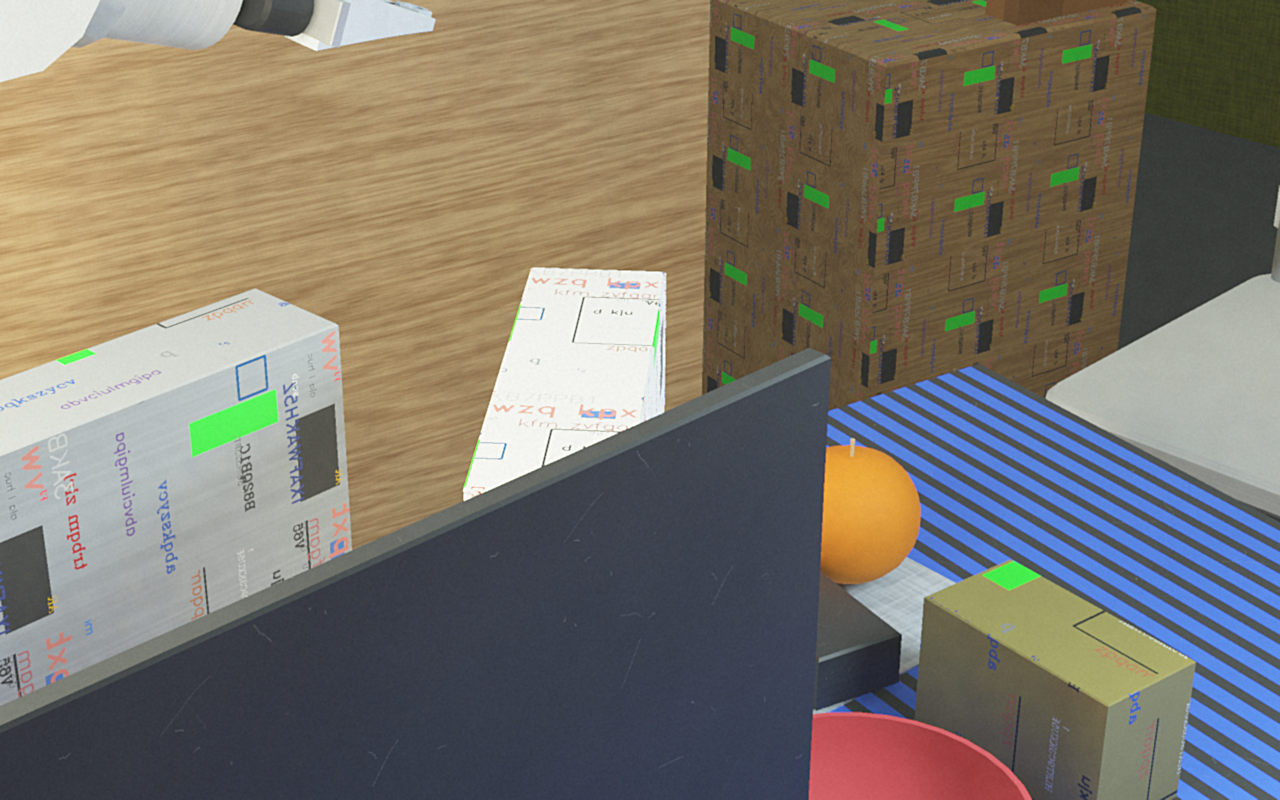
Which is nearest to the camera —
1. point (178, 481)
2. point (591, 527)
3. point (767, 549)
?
point (591, 527)

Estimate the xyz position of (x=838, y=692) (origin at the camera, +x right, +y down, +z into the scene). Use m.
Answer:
(0.104, 0.153, 1.130)

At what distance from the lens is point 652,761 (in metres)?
0.584

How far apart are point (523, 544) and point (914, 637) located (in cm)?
70.7

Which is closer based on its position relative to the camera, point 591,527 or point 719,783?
point 591,527

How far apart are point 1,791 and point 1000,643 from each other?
27.05 inches

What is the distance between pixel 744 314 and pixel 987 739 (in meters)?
1.672

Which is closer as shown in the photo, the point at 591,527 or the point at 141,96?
the point at 591,527

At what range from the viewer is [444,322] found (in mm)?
1669

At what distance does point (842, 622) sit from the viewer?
1146mm

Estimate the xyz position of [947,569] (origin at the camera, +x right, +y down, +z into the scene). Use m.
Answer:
(0.179, 0.099, 1.262)

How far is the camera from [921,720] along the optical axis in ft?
3.645

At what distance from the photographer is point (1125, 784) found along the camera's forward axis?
103.2 centimetres

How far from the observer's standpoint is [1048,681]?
40.37 inches

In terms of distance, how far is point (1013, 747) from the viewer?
105.9 centimetres

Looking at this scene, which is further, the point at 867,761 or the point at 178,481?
the point at 867,761

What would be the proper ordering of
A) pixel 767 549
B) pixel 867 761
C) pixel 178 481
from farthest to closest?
pixel 867 761, pixel 178 481, pixel 767 549

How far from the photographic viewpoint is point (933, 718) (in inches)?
43.41

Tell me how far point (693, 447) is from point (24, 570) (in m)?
0.321

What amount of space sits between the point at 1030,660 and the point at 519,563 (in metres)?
0.563

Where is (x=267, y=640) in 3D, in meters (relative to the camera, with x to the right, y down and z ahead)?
(-0.080, 0.052, 0.468)

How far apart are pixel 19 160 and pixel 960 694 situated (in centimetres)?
73.1

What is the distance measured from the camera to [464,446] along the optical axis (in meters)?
1.726
